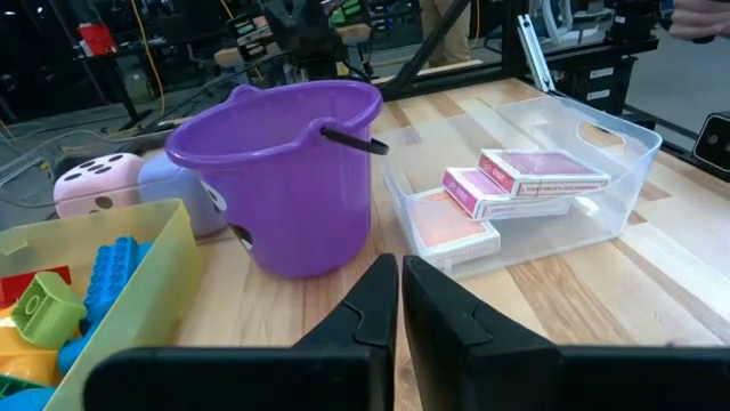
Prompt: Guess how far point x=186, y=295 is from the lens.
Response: About 32.2 centimetres.

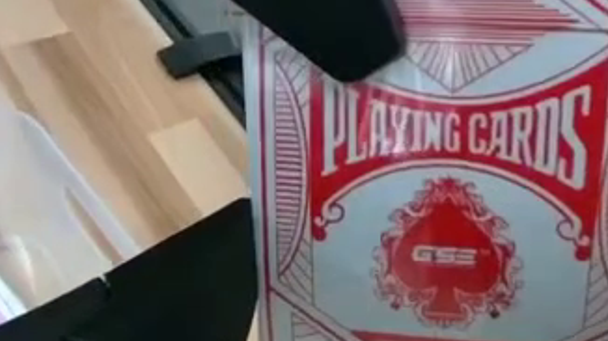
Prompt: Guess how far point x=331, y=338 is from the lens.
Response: About 10.7 centimetres.

